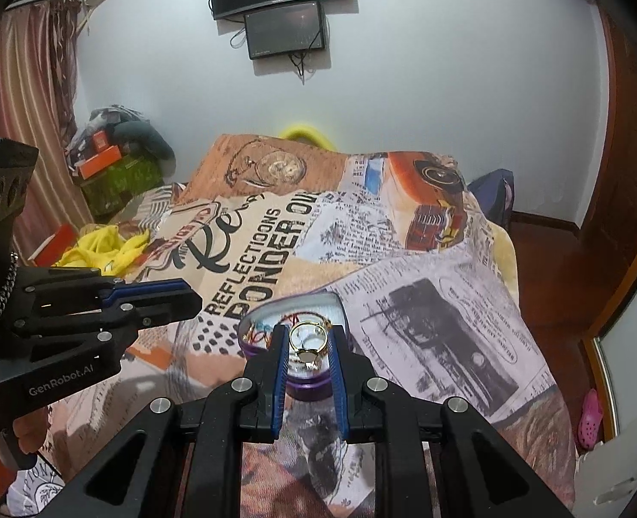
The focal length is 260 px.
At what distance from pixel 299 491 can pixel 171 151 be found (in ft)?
6.22

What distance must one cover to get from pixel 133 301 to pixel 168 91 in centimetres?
176.3

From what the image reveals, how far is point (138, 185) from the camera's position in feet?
4.45

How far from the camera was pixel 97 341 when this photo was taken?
0.07m

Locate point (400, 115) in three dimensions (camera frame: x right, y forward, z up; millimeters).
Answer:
(441, 1204, 759)

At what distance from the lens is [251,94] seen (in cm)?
123.7

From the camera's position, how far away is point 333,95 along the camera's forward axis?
1.20m

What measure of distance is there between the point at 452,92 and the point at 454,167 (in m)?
0.80

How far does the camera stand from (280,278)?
32.1 cm

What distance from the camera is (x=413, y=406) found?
2.61 inches

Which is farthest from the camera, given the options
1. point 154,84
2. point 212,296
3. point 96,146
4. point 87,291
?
point 154,84

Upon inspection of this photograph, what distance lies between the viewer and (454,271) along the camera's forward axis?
30.1 cm

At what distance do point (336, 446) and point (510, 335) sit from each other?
0.20 metres

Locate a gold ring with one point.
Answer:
(307, 339)

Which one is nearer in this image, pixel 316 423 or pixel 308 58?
pixel 316 423

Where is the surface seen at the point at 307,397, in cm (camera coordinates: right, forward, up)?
(-0.7, 18.5, -10.7)

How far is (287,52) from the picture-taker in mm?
1030

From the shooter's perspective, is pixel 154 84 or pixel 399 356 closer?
pixel 399 356

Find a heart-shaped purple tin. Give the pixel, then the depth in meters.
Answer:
(342, 314), 0.226 meters
